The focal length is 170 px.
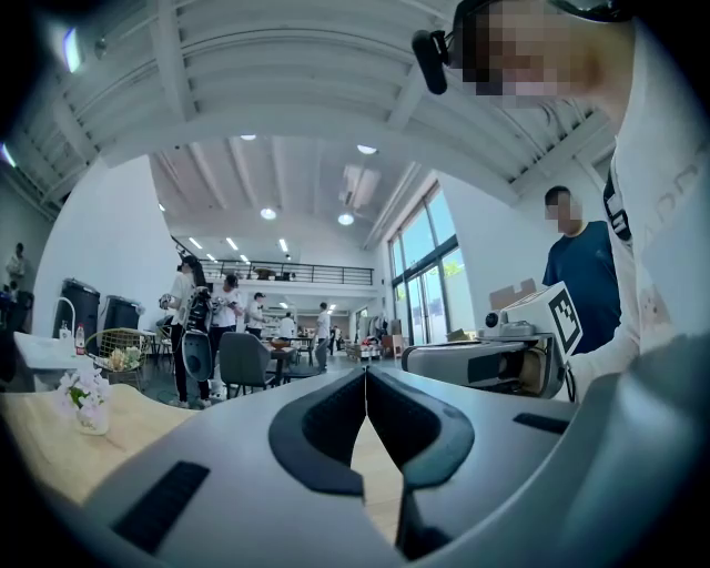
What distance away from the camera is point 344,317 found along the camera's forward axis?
6.385 m

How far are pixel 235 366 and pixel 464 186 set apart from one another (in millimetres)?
4374

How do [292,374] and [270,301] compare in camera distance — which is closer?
[292,374]

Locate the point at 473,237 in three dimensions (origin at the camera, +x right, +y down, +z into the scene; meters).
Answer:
(2.066, -0.865, 2.628)

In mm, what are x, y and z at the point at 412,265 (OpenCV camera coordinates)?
(1688, -633, 5149)

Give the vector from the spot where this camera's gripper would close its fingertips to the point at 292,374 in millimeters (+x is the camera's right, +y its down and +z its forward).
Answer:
(-673, 835, 1380)

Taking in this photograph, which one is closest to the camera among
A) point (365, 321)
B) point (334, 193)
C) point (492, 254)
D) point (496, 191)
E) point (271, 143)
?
point (496, 191)

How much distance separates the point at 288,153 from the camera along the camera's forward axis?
4.099 metres

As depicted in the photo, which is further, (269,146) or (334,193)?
(334,193)

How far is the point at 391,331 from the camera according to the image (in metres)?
5.811

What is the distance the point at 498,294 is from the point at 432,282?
7.869ft

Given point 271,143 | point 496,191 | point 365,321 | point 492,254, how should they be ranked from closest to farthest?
point 496,191, point 492,254, point 271,143, point 365,321

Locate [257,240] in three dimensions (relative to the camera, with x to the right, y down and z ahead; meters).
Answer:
(-4.068, -1.834, 6.019)

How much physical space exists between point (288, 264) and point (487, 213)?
6.007m

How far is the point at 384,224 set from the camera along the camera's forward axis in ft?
19.973

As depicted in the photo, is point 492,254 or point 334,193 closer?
point 492,254

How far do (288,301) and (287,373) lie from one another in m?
4.688

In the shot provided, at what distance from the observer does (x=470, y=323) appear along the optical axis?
304.8 centimetres

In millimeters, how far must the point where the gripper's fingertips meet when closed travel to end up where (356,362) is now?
5104

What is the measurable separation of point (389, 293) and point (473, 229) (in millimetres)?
3981

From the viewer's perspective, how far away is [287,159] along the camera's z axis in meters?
4.270

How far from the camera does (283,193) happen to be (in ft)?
17.918

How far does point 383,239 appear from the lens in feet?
21.727

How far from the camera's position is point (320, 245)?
649.0cm

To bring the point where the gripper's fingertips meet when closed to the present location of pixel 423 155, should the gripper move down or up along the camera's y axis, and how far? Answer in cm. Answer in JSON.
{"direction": "up", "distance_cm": 137.7}

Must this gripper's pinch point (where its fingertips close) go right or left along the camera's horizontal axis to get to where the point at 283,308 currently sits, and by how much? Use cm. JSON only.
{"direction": "left", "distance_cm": 277.3}

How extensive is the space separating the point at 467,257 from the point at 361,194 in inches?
162.14
